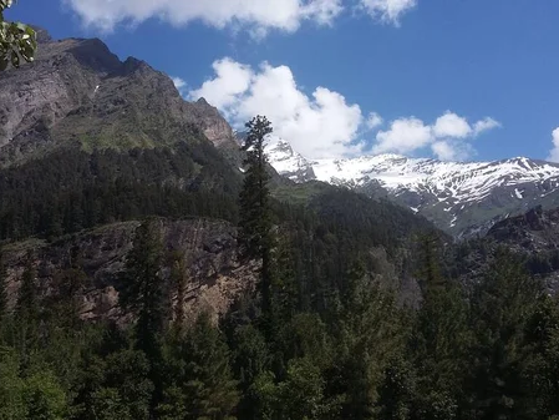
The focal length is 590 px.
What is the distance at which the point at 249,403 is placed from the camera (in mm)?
56923

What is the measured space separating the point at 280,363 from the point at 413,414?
20.5m

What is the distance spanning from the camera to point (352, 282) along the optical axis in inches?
1308

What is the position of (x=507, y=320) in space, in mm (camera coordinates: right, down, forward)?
(12760, 6208, 33420)

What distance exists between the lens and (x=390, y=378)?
34.5 meters

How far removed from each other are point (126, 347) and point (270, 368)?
16565mm

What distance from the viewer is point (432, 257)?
221ft

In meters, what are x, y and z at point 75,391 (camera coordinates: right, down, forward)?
(-18.89, 16.81, 54.35)

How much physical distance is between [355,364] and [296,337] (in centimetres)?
2686

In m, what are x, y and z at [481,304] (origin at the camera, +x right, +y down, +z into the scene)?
(12.69, 5.96, 37.51)

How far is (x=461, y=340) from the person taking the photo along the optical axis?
43.1 m

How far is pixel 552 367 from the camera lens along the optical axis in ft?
120

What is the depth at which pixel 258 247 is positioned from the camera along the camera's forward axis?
5166 centimetres

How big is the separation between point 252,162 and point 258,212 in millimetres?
4606

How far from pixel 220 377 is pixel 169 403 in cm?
486

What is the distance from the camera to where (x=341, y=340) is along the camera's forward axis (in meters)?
31.9

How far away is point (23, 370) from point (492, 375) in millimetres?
43596

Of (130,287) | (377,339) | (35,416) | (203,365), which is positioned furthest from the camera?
(130,287)

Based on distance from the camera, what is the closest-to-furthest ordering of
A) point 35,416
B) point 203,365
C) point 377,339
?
point 377,339 → point 35,416 → point 203,365

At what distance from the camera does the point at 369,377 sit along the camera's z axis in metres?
30.7

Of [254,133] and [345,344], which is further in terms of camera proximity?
[254,133]

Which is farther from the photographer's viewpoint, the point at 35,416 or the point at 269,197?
the point at 269,197

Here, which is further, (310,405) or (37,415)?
(37,415)
